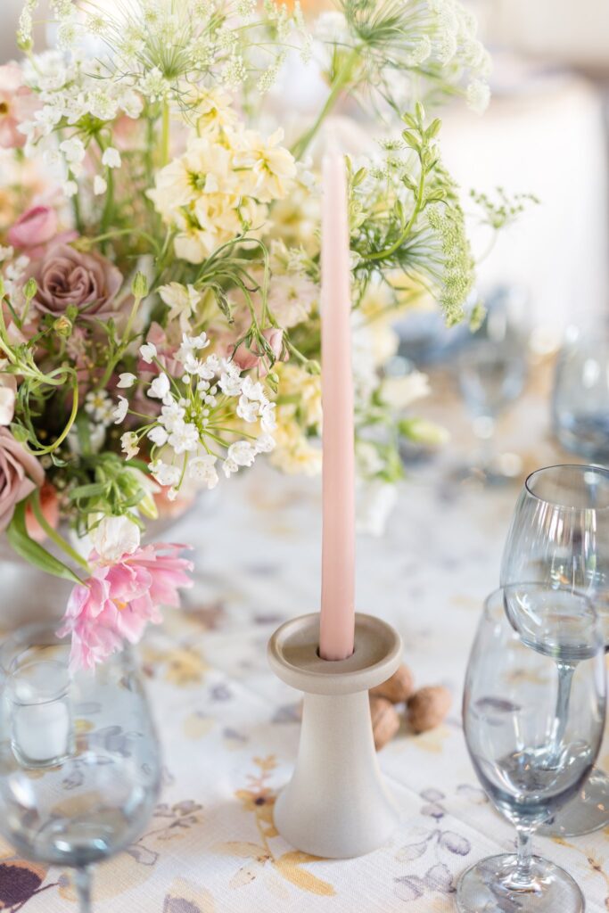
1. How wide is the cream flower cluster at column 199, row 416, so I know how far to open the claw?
74 mm
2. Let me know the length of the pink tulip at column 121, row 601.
77 mm
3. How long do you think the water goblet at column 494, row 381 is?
148 mm
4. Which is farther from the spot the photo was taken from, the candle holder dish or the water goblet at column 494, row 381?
the water goblet
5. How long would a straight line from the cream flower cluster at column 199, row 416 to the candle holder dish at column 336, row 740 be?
177 mm
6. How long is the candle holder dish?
123 mm
